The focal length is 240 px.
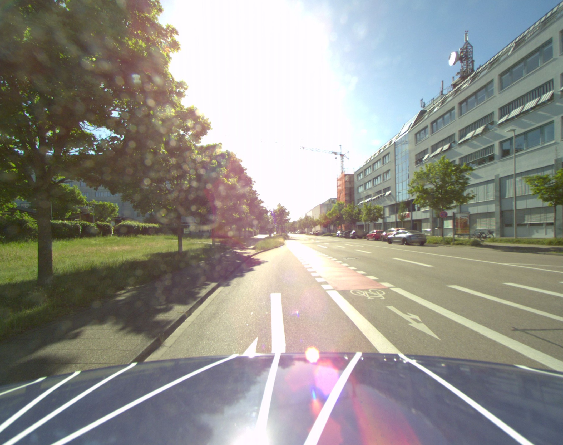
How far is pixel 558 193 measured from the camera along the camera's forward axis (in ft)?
55.6

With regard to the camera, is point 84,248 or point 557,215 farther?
point 557,215

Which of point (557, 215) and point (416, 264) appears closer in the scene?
point (416, 264)

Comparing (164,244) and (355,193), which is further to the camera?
(355,193)

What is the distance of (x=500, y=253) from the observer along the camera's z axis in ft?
47.4

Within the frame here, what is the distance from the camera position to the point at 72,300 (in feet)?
16.9

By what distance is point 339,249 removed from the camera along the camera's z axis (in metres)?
20.0

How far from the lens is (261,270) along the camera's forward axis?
1060 cm

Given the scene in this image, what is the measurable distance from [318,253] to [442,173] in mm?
15264

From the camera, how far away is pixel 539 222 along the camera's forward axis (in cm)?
2208

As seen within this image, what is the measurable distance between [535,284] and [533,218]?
75.3 feet

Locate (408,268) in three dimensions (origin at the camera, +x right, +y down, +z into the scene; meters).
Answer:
(5.09, 1.88, 9.67)

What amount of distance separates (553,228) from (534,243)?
15.9 feet

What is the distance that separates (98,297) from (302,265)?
25.6 ft

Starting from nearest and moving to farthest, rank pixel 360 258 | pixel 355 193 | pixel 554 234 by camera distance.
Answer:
pixel 360 258
pixel 554 234
pixel 355 193

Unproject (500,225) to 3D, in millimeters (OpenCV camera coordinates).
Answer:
(22953, 326, 25525)

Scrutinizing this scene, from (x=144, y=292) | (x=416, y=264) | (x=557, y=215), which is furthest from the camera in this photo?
(x=557, y=215)

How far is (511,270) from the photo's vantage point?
871 centimetres

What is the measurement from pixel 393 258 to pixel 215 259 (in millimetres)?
9785

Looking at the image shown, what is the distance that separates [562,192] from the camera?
16789mm

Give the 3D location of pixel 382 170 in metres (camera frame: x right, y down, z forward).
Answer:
(21.98, -11.35, 53.47)

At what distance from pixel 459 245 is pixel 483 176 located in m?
13.0

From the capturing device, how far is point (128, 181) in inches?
234
